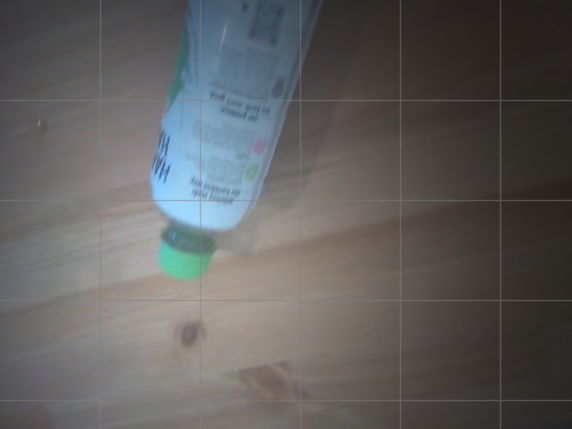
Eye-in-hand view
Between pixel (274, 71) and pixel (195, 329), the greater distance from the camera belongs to pixel (195, 329).
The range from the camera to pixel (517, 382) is 35.3 cm.
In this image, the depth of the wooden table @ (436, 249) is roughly 32.8 cm.
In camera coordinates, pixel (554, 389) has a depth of 35.2 cm.
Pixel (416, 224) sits 32.4 cm from the camera.
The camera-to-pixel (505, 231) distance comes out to 32.0 cm.
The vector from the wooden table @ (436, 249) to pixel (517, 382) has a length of 10.7 cm.
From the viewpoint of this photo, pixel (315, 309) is 35.0 cm away.
